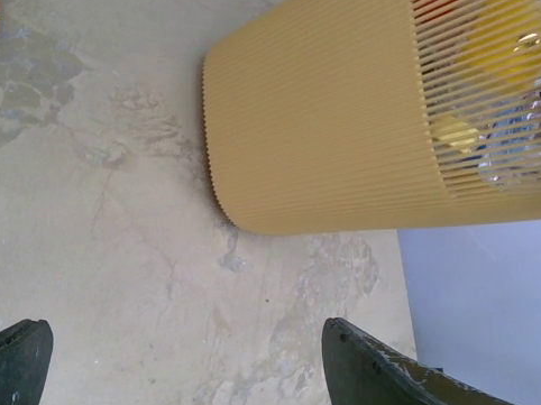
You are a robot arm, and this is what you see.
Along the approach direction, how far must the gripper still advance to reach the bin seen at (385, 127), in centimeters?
21.6cm

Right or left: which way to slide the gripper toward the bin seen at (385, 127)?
right

